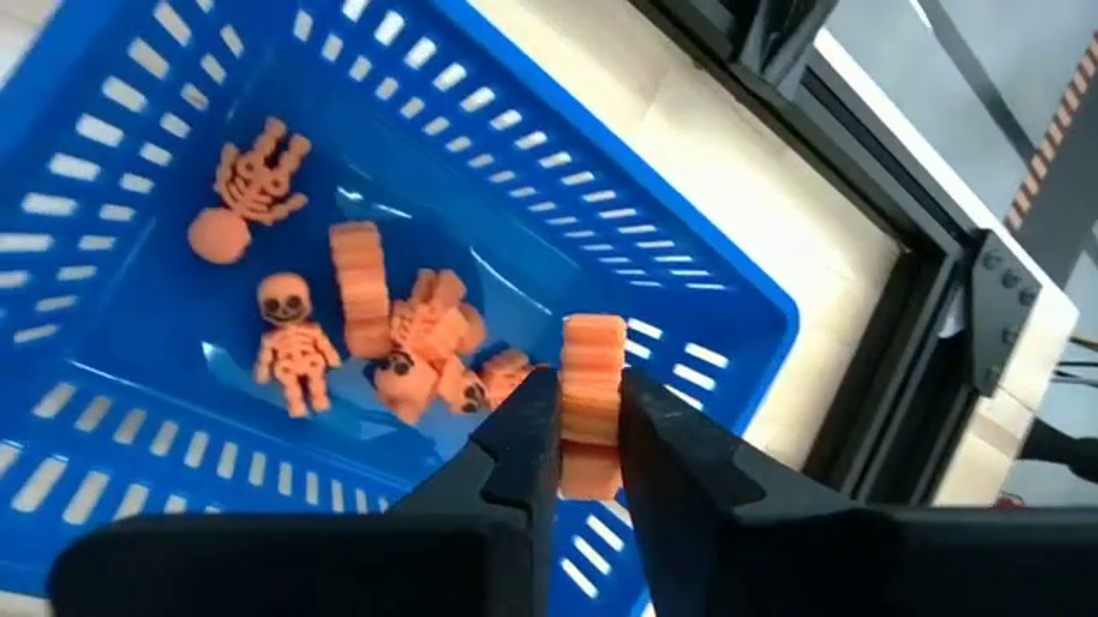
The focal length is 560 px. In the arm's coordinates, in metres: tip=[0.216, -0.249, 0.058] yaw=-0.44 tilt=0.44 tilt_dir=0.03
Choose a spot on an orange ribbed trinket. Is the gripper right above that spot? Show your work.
Orange ribbed trinket: pixel (591, 371)
Where the gripper would land: (497, 333)
Gap right in the image ≈ -0.005 m, after correcting for the viewing angle (in raw pixels, the point is right of the landing spot)
Gap up in the image ≈ 0.009 m, after correcting for the viewing angle (in raw pixels, the point is below the landing spot)
Image right, in the arm's axes = (cos(yaw), sin(yaw)) = (cos(-0.44), sin(-0.44)) = (0.905, -0.426)
Image up, in the arm's axes = (-sin(yaw), cos(yaw)) = (0.426, 0.905)
Move = gap right × image right + gap up × image up = -0.005 × (0.905, -0.426) + 0.009 × (0.426, 0.905) = (-0.001, 0.010) m
Target = tip + move = (0.216, -0.249) + (-0.001, 0.010) = (0.215, -0.239) m
Distance to move = √((-0.001)² + 0.010²) = 0.010 m
Lined up (within 0.02 m)? 0.010 < 0.02, so yes
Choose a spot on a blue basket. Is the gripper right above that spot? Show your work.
Blue basket: pixel (721, 300)
Where the gripper would land: (497, 333)
Gap right in the image ≈ 0.054 m
Gap up in the image ≈ 0.012 m
Image right, in the arm's axes = (cos(yaw), sin(yaw)) = (cos(-0.44), sin(-0.44)) = (0.905, -0.426)
Image up, in the arm's axes = (-sin(yaw), cos(yaw)) = (0.426, 0.905)
Move = gap right × image right + gap up × image up = 0.054 × (0.905, -0.426) + 0.012 × (0.426, 0.905) = (0.054, -0.012) m
Target = tip + move = (0.216, -0.249) + (0.054, -0.012) = (0.270, -0.261) m
Distance to move = √(0.054² + (-0.012)²) = 0.055 m
Lined up (within 0.02 m)? 0.055 ≥ 0.02, so no
